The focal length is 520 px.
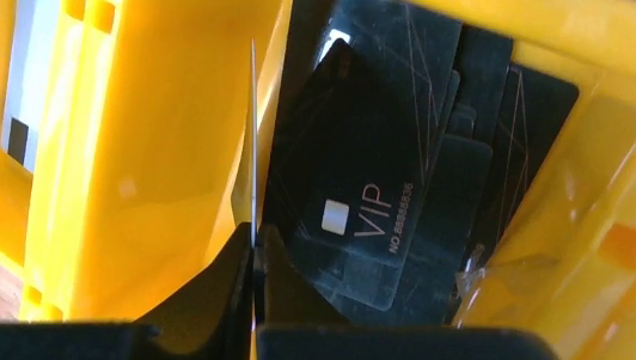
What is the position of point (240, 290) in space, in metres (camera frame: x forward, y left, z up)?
(0.096, 0.015, -0.021)

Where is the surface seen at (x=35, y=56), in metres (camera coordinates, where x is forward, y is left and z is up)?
(0.211, 0.122, 0.053)

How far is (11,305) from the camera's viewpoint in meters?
0.285

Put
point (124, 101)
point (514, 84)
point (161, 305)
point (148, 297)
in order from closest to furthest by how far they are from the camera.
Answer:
point (161, 305)
point (124, 101)
point (514, 84)
point (148, 297)

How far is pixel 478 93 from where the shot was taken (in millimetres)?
160

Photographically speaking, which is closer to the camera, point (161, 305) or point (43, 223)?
point (161, 305)

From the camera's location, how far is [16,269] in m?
0.204

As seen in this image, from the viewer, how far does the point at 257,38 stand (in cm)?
16.7

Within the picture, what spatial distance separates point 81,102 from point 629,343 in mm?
125

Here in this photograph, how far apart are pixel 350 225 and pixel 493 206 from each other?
0.152 feet

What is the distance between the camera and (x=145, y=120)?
133 mm

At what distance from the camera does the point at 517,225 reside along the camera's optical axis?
0.541 ft

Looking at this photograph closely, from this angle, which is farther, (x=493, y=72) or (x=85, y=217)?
(x=493, y=72)

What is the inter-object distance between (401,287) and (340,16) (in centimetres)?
9.4

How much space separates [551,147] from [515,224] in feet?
0.085

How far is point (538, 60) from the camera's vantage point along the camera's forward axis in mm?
151

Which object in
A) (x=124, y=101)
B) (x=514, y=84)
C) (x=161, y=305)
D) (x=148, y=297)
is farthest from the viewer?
(x=148, y=297)

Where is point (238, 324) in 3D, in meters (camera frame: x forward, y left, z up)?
(0.078, 0.012, -0.022)

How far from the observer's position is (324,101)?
0.557 feet

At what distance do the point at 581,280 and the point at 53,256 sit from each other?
5.08 inches

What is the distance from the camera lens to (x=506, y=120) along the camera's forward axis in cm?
15.9

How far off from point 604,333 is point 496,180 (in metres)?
0.072

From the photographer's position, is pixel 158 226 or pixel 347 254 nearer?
pixel 158 226
